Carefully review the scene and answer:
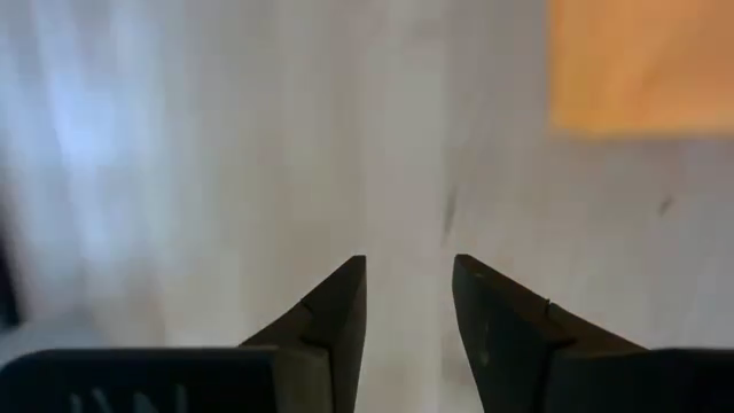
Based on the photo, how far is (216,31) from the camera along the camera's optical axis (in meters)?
0.221

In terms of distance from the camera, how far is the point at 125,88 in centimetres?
26.4

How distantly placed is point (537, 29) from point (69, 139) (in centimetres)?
35.5

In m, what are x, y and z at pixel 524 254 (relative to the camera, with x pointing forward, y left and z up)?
(0.176, -0.073, -0.021)

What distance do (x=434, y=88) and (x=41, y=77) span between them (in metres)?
0.329

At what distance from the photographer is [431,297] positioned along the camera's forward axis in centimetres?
20.2

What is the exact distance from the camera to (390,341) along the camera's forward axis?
0.219 meters

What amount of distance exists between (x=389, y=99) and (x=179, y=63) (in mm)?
148

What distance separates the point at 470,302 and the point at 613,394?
4.4cm

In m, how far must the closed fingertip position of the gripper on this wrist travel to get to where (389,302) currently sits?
0.109

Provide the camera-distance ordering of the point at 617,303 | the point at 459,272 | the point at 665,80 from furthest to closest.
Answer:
1. the point at 617,303
2. the point at 665,80
3. the point at 459,272

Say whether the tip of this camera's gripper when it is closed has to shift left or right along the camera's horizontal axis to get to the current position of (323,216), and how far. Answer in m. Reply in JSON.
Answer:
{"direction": "left", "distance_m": 0.037}

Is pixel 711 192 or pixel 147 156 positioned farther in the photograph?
pixel 147 156

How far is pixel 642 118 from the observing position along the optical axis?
0.145m

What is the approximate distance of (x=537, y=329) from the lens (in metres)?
0.063

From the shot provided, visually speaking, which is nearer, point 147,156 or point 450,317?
point 450,317

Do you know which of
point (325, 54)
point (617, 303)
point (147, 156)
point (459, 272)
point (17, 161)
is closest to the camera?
point (459, 272)

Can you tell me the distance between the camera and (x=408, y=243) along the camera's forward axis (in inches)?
7.88

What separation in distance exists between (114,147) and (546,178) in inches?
11.96

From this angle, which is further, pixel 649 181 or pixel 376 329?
pixel 376 329

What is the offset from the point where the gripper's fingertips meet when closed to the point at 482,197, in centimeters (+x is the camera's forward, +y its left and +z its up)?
(6.9, -4.4, 2.5)

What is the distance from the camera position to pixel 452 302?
0.647 ft

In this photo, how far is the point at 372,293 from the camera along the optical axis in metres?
0.216

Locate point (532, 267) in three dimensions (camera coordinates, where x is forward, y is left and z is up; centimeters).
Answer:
(17.6, -7.7, -2.7)

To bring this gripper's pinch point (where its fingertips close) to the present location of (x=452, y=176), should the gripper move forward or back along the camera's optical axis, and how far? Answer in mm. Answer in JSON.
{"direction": "forward", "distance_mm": 73}

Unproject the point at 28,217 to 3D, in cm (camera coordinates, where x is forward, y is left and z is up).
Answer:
(36.1, 33.6, -0.7)

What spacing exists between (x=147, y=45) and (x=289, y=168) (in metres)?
0.135
